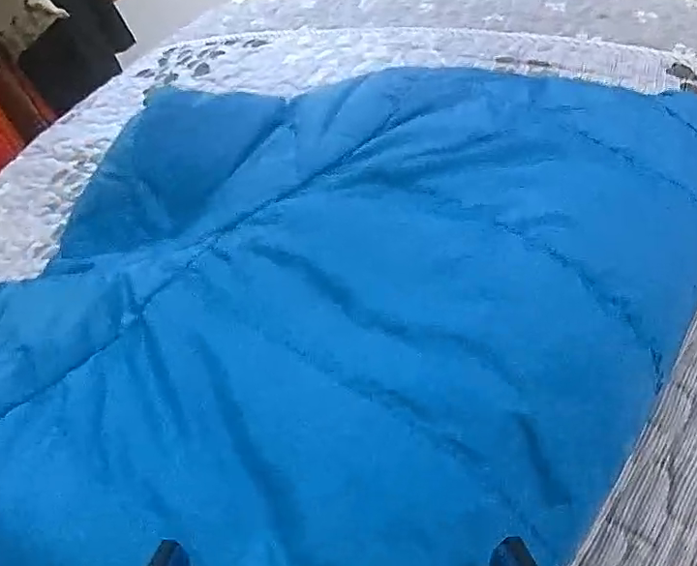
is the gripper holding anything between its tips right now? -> no, the tips are wide apart
Which is at less depth: point [236, 498] or point [469, 284]? -> point [236, 498]
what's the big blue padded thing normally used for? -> it's normally used to keep someone warm.
Please report the distance between the lens and point [507, 419]. [meters] -> 0.137 m
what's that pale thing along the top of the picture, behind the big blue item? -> a whitish patterned quilted cover
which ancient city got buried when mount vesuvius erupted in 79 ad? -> pompeii was buried, along with nearby towns like herculaneum.
What's the distance from my viewpoint to the bright blue quilted puffer jacket near [339, 356]? [meters] -> 0.155 m
